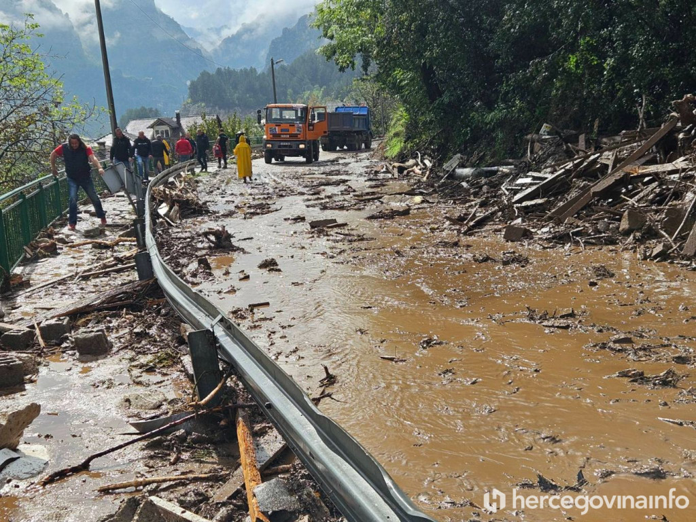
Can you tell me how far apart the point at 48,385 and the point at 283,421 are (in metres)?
3.45

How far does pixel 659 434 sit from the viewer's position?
3928mm

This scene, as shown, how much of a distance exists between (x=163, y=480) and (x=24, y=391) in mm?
2477

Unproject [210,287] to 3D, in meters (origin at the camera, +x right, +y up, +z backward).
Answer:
(-2.10, -0.41, -8.80)

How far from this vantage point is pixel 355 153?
42.3 metres

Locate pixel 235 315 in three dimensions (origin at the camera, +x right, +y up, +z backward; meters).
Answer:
(-1.44, -0.69, -7.37)

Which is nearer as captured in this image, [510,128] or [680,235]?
[680,235]

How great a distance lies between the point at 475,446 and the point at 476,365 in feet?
4.68

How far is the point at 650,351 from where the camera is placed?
5.32m

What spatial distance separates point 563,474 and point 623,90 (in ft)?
43.3

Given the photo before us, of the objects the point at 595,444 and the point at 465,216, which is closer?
the point at 595,444

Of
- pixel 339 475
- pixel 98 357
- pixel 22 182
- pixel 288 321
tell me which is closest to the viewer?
pixel 339 475

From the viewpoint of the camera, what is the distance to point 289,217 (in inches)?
579

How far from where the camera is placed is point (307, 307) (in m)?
7.45

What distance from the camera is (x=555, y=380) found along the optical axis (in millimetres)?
4898

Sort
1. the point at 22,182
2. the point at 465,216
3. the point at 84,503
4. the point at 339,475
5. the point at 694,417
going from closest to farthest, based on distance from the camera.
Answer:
1. the point at 339,475
2. the point at 84,503
3. the point at 694,417
4. the point at 465,216
5. the point at 22,182

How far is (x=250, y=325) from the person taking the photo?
6.91m

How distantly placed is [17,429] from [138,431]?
0.77 m

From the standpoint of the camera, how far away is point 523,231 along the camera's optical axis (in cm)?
1055

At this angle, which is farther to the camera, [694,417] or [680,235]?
[680,235]

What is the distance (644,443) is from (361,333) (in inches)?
124

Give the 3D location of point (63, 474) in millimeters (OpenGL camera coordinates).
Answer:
(-1773, -1333, -3598)

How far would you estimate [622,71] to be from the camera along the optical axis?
562 inches
